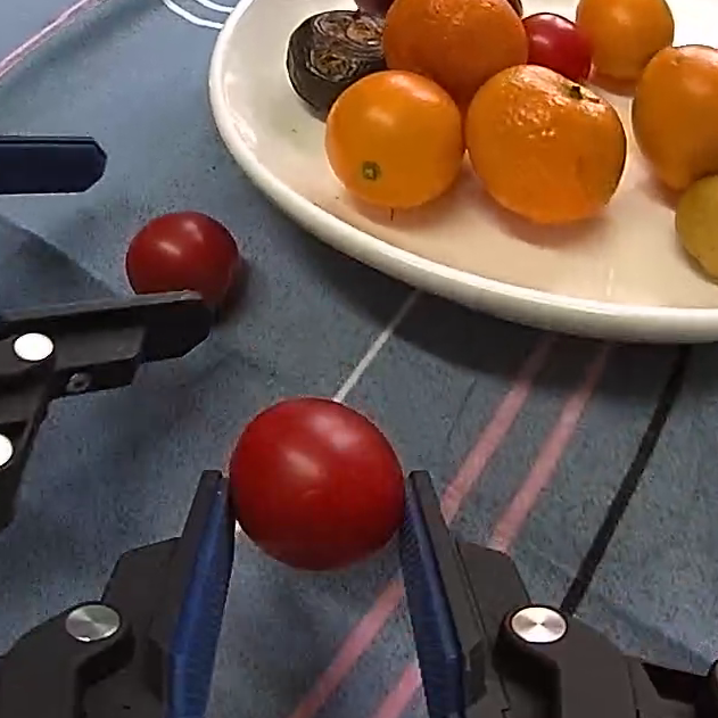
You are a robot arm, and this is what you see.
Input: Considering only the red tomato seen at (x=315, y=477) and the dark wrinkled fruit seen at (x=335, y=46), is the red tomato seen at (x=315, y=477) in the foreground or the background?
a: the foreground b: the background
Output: a
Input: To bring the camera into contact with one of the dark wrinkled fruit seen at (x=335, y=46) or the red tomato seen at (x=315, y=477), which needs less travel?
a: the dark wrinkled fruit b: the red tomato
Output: b
